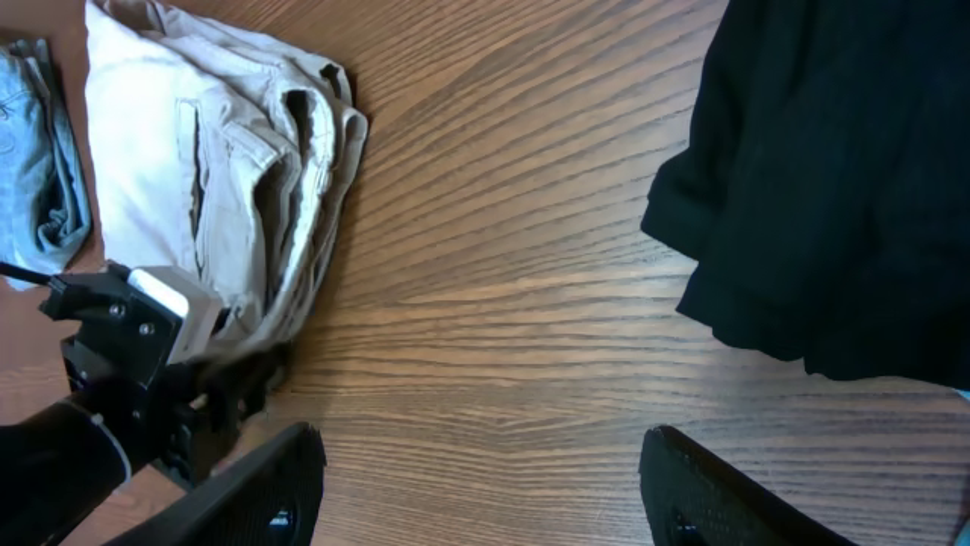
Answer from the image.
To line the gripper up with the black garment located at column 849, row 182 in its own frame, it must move 3.2 centimeters up.
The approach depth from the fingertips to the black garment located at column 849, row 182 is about 8.3 centimeters.
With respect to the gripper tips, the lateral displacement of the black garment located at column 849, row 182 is 11.8 centimeters right.
